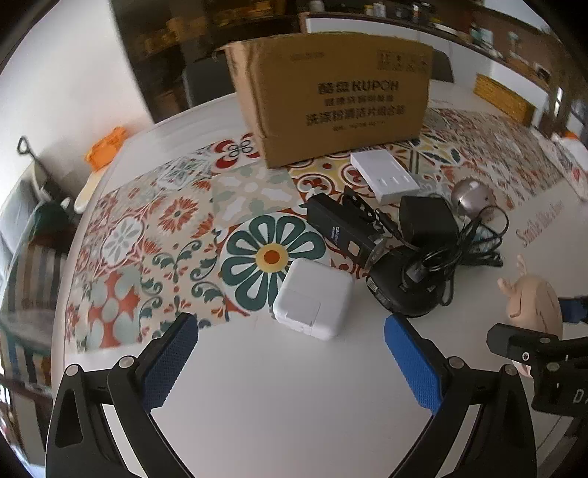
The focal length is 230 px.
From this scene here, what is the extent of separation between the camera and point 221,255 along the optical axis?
0.641ft

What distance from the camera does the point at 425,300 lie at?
128 millimetres

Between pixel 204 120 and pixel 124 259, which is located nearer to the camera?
pixel 124 259

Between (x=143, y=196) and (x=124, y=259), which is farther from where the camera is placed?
(x=143, y=196)

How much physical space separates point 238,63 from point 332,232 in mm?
192

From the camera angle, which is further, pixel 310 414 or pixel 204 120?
pixel 204 120

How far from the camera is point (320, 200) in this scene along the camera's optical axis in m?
0.18

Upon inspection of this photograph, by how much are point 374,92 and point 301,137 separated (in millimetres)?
101

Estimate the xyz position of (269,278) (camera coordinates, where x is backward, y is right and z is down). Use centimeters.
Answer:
(-17.7, -1.9, 3.1)

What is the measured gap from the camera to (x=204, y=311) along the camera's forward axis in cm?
16.5

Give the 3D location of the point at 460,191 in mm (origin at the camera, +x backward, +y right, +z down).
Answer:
(-180, 168, -50)

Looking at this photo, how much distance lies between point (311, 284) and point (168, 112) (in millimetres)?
1268

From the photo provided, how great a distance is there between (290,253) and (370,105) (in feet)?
0.62

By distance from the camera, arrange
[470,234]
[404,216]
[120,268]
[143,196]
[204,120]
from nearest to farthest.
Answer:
[470,234], [404,216], [120,268], [143,196], [204,120]

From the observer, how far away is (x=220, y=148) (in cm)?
31.6

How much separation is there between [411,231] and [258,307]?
0.13 metres

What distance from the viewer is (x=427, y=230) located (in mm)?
149

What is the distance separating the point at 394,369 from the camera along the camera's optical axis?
0.408 feet

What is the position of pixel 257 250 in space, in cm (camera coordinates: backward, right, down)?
(-19.4, -3.1, 1.0)

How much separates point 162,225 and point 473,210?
13.11 inches

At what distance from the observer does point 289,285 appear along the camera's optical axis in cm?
13.9

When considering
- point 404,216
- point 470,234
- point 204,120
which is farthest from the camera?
point 204,120

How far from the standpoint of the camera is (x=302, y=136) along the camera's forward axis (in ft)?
0.76
